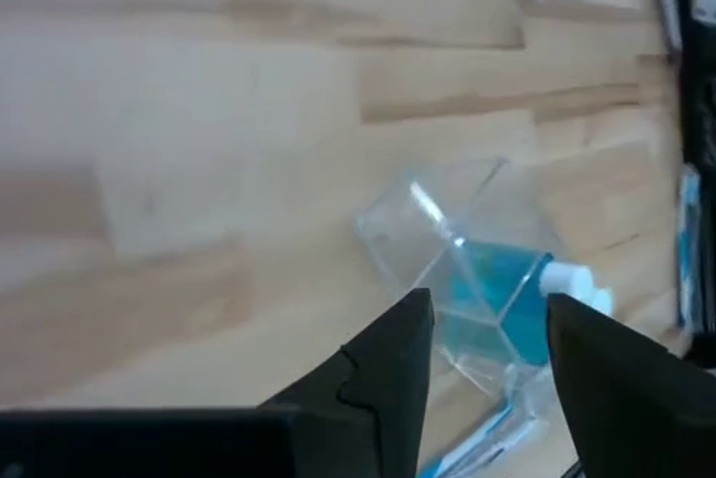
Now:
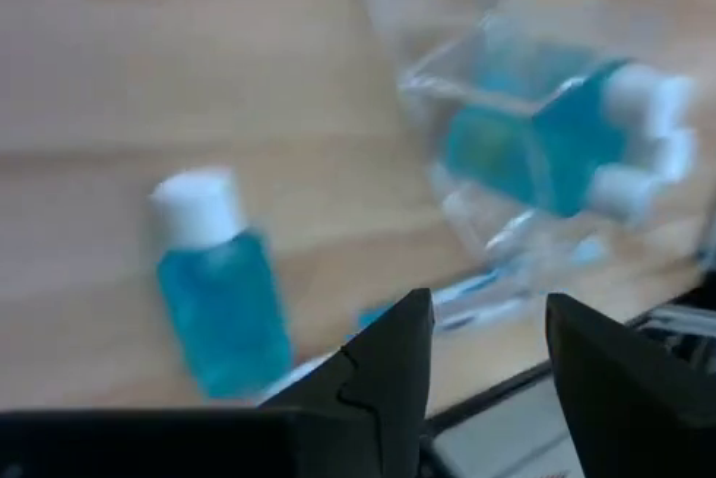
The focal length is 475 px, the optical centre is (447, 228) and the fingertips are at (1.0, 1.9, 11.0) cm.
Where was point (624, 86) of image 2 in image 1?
[551, 277]
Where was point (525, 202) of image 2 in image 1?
[509, 361]
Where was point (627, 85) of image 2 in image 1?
[553, 276]
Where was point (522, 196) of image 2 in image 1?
[505, 359]
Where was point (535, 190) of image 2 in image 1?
[514, 355]
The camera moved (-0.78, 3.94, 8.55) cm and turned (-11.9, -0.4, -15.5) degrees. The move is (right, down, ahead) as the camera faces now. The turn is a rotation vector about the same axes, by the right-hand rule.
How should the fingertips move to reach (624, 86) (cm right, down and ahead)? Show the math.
In image 1: (551, 277)
Lens distortion: small
Without the rotation = (551, 277) rotated by (11.9, 0.4, 15.5) degrees = (550, 206)
Disparity in y = 206 - 86 = 120 px
Pixels from centre = 206 - 228 = -22 px
Depth = (focal length × move down - pixels from centre × move ahead) / disparity = (475 × 3.94 - (-22) × 8.55) / 120 = (1871.5 - (-188.1)) / 120 = 2059.6 / 120 = 17.2 cm
Right of the camera = (x - centre x) × depth / focal length = (624 - 447) × 17.2 / 475 = 6.4 cm
Down from the camera = (y - centre y) × depth / focal length = (86 - 228) × 17.2 / 475 = -5.1 cm
From the fingertips = (right, down, depth) - fingertips = (6.4, -5.1, 17.2) - (1.0, 1.9, 11.0) = (5.4, -7.0, 6.2) cm
Between the fingers? no
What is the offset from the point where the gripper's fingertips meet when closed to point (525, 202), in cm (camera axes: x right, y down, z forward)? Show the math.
In image 1: (509, 361)
Lens distortion: small
Without the rotation = (509, 361) rotated by (11.9, 0.4, 15.5) degrees = (487, 272)
Disparity in y = 272 - 202 = 70 px
Pixels from centre = 272 - 228 = 44 px
Depth = (focal length × move down - pixels from centre × move ahead) / disparity = (475 × 3.94 - 44 × 8.55) / 70 = (1871.5 - 376.2) / 70 = 1495.3 / 70 = 21.4 cm
Right of the camera = (x - centre x) × depth / focal length = (525 - 447) × 21.4 / 475 = 3.5 cm
Down from the camera = (y - centre y) × depth / focal length = (202 - 228) × 21.4 / 475 = -1.2 cm
From the fingertips = (right, down, depth) - fingertips = (3.5, -1.2, 21.4) - (1.0, 1.9, 11.0) = (2.5, -3.1, 10.4) cm
Between the fingers? no
